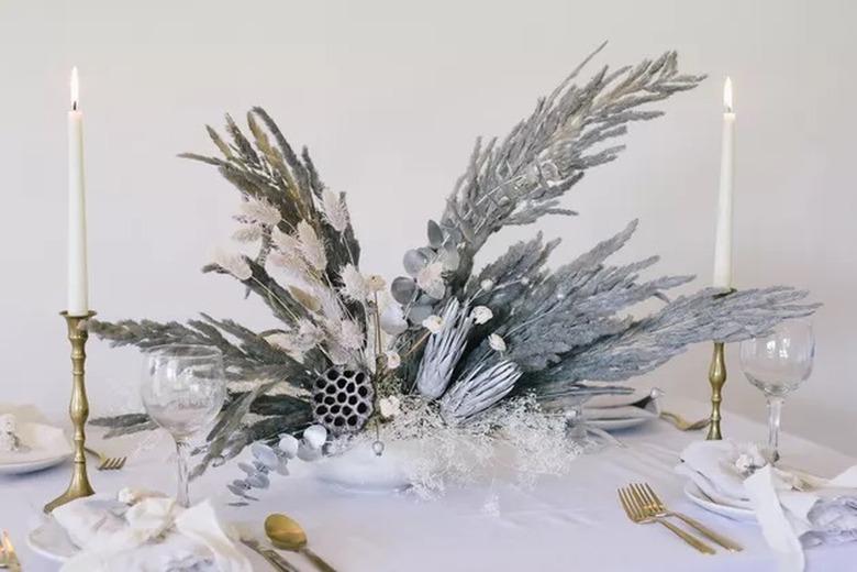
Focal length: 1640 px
Measure the straight-line distance from the brass candlestick holder located at (76, 410) to the wine glass located at (182, 396). -> 14 centimeters
how wide the wine glass located at (182, 396) is? -> 8 centimeters
I'm curious how wide the white taper candle located at (77, 210) is. -> 2 centimeters
What's farther from the viewpoint: the gold fork located at (664, 513) or the folded napkin located at (147, 535)? -> the gold fork
